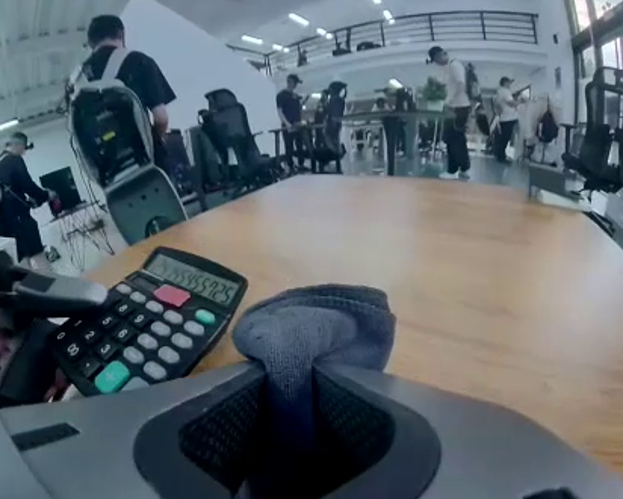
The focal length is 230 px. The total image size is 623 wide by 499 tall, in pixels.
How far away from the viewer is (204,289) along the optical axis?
0.596 ft

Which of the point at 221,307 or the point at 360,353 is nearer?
the point at 360,353

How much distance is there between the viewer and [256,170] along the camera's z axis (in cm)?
199.3

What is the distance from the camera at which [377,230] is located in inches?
15.57

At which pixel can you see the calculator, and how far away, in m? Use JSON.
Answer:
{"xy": [151, 318], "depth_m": 0.145}

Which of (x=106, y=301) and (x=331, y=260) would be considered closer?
(x=106, y=301)

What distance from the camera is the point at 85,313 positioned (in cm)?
12.7

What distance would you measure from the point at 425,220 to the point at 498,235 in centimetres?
13.4

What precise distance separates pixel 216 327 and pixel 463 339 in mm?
210

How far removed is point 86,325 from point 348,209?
48.6 centimetres

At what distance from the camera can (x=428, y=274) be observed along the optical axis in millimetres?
270

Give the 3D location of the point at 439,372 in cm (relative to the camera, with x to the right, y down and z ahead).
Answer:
(10.2, 9.6, 15.5)

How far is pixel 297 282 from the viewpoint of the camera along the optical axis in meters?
0.283

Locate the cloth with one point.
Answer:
(316, 324)

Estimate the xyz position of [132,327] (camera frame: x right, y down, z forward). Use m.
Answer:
(-0.131, 0.058, 0.134)

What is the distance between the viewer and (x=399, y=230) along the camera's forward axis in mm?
389

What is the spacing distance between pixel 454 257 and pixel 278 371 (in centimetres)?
30.1

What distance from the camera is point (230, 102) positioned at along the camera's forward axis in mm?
1579

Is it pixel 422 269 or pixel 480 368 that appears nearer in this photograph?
pixel 480 368
